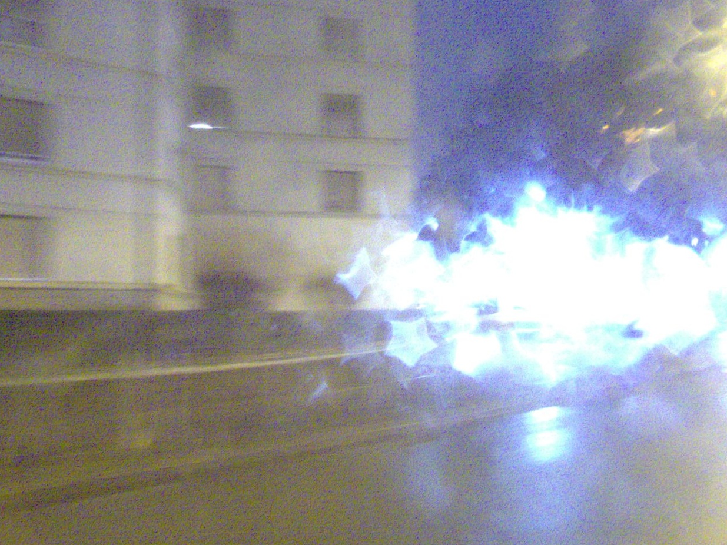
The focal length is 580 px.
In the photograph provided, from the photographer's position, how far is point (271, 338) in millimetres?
12896

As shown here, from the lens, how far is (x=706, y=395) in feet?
27.6

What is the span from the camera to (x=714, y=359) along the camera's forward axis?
41.6ft

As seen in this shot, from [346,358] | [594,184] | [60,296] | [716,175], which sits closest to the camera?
[346,358]

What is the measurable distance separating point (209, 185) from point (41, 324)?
13.8 m

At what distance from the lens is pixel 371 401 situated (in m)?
7.80

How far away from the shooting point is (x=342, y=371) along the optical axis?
10.9 metres

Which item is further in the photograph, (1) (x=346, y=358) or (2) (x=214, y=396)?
(1) (x=346, y=358)

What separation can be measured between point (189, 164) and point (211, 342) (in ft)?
41.9

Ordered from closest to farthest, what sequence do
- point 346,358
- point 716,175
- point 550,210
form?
point 346,358 < point 716,175 < point 550,210

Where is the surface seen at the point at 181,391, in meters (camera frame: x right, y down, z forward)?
(-2.88, 1.80, 9.10)

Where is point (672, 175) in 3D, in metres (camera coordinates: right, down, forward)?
(15.72, -4.74, 29.52)

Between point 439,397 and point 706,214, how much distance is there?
29026 millimetres

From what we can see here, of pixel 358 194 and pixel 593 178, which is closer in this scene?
pixel 358 194

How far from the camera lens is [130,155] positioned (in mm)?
17092

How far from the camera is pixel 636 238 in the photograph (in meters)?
28.6

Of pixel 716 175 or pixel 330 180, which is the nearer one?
pixel 330 180

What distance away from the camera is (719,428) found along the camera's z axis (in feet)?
21.0

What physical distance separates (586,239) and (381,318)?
3978 cm

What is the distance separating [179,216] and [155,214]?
14.2 feet

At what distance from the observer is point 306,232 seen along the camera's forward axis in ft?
76.3

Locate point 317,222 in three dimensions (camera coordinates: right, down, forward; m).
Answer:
(-1.83, -1.90, 23.38)

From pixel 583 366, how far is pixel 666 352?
11.6 ft
